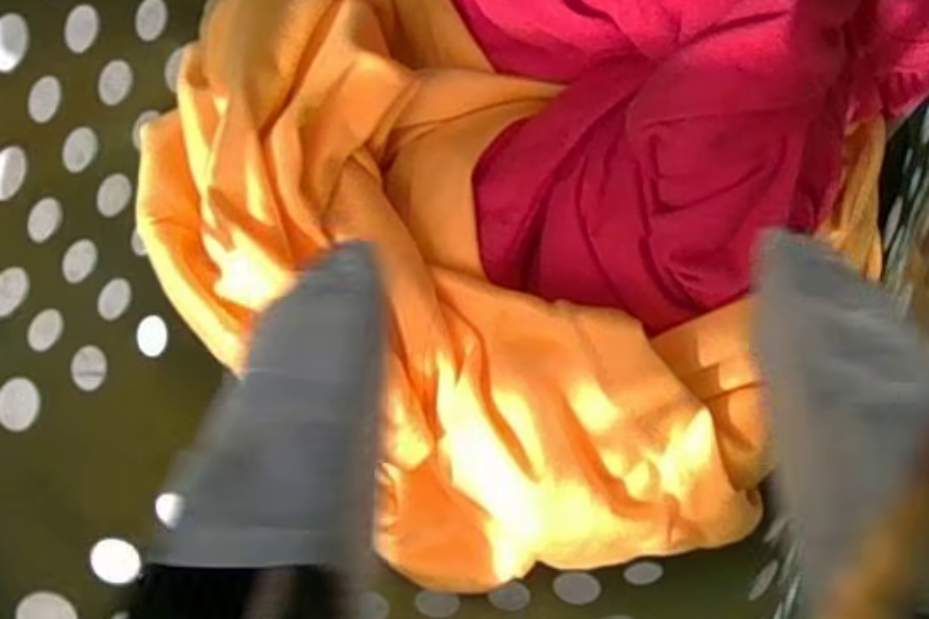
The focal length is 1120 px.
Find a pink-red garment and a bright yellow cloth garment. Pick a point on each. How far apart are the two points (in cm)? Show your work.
Pink-red garment: pixel (737, 18), depth ≈ 28.7 cm
Bright yellow cloth garment: pixel (576, 429), depth ≈ 31.2 cm
Offset across the image ≈ 11.5 cm
Depth offset = 31.2 - 28.7 = 2.5 cm
Distance = √(offset across the image² + depth offset²) = √(11.5² + 2.5²) = 11.8 cm
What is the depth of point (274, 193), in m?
0.32
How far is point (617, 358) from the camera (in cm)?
30.6
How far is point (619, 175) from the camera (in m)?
0.31
